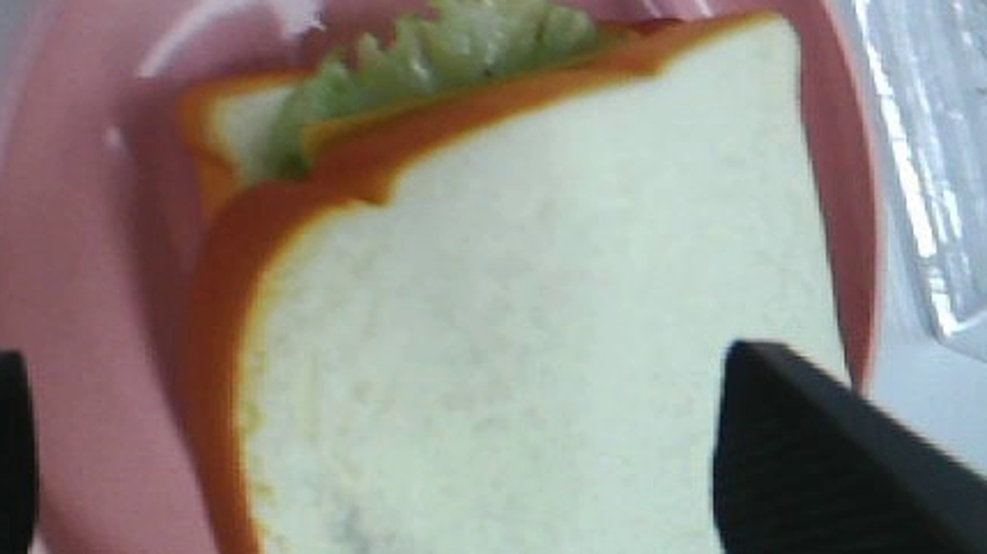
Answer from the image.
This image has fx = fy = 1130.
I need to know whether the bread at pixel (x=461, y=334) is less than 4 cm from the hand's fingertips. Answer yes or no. No.
